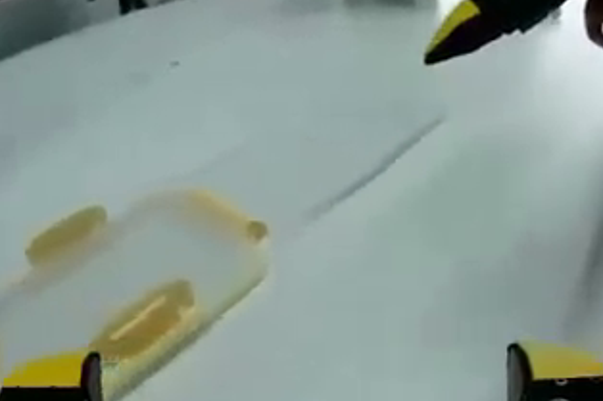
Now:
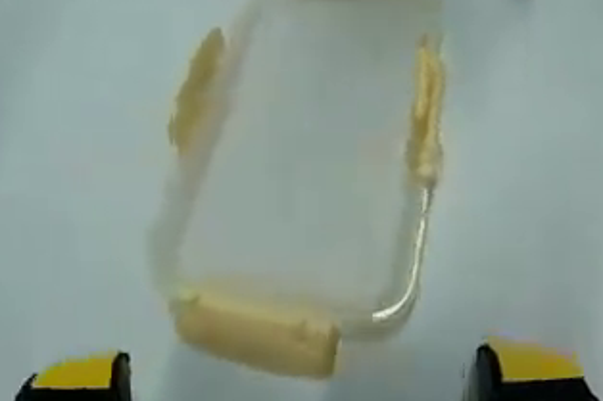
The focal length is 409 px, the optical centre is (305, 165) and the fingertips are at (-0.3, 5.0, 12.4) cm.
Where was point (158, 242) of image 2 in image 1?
out of view
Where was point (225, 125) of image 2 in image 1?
[74, 272]
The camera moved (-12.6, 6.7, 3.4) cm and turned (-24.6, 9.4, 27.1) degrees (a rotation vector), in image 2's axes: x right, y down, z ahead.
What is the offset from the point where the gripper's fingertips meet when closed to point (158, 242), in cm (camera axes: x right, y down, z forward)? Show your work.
Same point in image 1: out of view, so can't triangulate
Depth by eye: about 17.6 cm
Right of the camera: about -6.7 cm
Down from the camera: about 3.5 cm
Offset = (right, down, depth) - fingertips = (-6.7, 3.5, 17.6) - (-0.3, 5.0, 12.4) = (-6.4, -1.5, 5.2) cm
Between the fingers? no
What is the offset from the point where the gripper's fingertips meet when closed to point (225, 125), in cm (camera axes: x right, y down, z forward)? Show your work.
Same point in image 1: (74, 272)
Lens distortion: too large to triangulate
Depth by eye: about 19.7 cm
Right of the camera = (x - centre x) * depth / focal length = (225 - 305) * 19.7 / 409 = -3.9 cm
Down from the camera = (y - centre y) * depth / focal length = (125 - 165) * 19.7 / 409 = -1.9 cm
Offset = (right, down, depth) - fingertips = (-3.9, -1.9, 19.7) - (-0.3, 5.0, 12.4) = (-3.6, -6.9, 7.3) cm
Between the fingers? no
